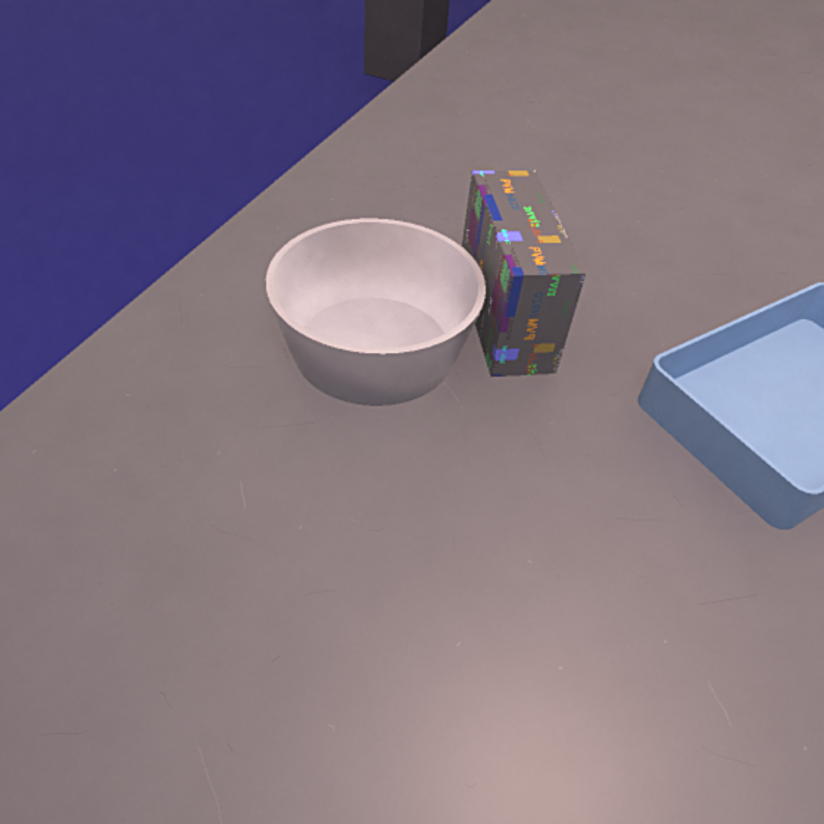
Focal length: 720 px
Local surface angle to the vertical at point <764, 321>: 0°
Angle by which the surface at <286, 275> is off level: 78°
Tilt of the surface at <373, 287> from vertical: 15°
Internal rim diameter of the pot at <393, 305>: 11.9cm
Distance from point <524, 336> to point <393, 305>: 10.3cm
